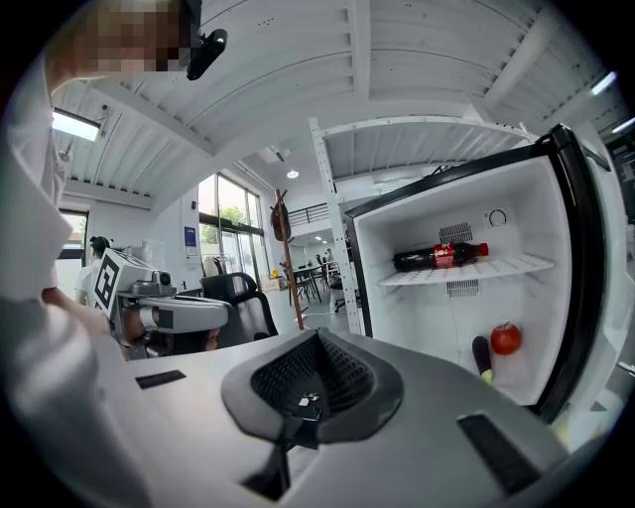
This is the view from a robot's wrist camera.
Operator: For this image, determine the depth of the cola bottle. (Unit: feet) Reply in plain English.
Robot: The depth is 1.0 ft.
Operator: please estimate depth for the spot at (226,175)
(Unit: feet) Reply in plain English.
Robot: It's about 14.0 ft away.
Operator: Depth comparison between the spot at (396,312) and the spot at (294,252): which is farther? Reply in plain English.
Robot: The spot at (294,252), I'd say.
